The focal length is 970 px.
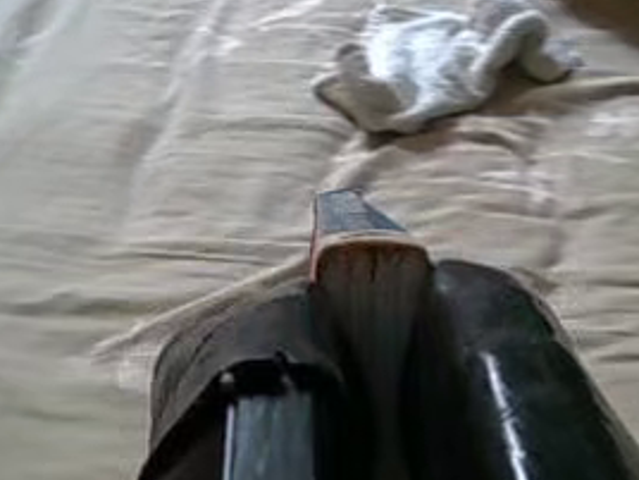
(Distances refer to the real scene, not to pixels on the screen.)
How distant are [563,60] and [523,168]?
127 mm

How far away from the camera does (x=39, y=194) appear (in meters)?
0.687

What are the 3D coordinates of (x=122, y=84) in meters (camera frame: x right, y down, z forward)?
(-0.161, -0.123, 0.791)

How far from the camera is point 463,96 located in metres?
0.716

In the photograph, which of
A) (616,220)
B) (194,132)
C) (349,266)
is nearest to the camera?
(349,266)

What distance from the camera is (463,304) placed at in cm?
8.1

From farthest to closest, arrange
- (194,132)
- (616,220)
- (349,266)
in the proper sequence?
(194,132) → (616,220) → (349,266)

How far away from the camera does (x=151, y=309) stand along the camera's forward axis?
58.6 centimetres

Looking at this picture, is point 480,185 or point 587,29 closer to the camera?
point 480,185

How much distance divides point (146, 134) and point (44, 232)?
0.125 m

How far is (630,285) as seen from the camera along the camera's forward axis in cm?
56.6

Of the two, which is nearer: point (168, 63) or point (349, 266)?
point (349, 266)

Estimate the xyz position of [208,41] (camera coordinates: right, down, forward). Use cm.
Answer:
(-9.6, -16.5, 83.0)

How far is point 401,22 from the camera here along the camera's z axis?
813 mm

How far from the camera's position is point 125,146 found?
2.384ft

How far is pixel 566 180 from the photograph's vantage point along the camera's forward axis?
654mm

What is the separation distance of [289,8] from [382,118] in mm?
200

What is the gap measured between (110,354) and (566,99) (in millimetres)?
390

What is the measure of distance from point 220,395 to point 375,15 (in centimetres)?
77.4

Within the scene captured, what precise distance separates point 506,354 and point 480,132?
2.114 ft

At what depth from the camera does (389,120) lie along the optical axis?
70.5cm

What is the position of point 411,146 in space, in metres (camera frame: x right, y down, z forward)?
(0.065, -0.065, 0.698)
